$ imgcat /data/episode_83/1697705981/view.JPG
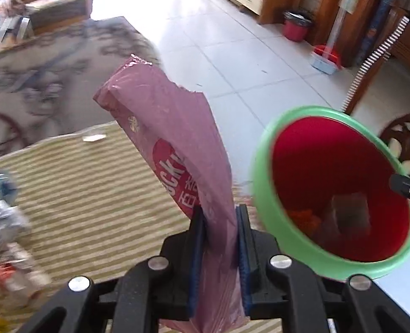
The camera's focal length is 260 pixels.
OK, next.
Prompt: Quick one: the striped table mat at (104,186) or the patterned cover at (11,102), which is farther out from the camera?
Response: patterned cover

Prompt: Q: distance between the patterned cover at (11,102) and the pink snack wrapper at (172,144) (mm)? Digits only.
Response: 464

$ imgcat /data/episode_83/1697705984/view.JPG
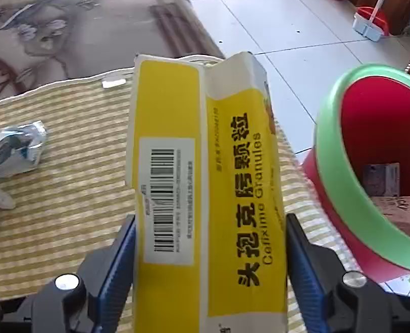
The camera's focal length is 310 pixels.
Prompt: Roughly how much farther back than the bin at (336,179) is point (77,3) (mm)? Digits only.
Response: 166

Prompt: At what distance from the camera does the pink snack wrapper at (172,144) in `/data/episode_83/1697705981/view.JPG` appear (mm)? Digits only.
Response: 94

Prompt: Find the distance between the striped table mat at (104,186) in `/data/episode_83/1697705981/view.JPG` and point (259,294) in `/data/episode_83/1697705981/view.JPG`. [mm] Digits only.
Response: 274

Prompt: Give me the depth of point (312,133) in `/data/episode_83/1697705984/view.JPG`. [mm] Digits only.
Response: 1289

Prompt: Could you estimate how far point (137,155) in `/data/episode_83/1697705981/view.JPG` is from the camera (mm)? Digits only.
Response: 336

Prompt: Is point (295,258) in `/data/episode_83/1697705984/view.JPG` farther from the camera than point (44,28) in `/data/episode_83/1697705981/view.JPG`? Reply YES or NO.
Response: NO

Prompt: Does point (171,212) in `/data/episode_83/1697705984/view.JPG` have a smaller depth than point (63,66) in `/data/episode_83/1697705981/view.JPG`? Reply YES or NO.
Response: YES

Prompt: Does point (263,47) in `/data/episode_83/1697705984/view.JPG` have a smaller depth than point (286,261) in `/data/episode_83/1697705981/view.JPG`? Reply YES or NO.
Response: NO

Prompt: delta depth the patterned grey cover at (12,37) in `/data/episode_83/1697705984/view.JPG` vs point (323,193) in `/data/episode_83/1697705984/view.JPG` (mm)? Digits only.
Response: 95

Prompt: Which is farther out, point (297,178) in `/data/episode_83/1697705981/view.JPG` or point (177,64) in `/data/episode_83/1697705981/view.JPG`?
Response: point (177,64) in `/data/episode_83/1697705981/view.JPG`

